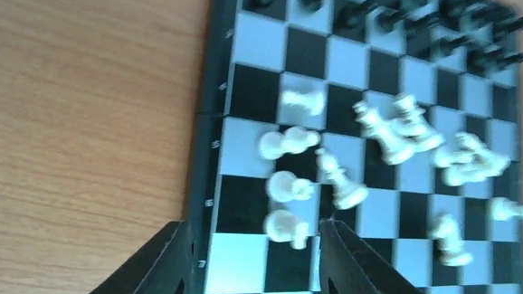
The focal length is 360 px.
Horizontally, the toppled pawn near column 282, row 226 is offset from the gripper to the right.
Measured at the fingertips, my distance to the board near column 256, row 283 is 4.6 inches.
Measured from the camera, the toppled pawn near column 282, row 226 is 8.0 inches away.
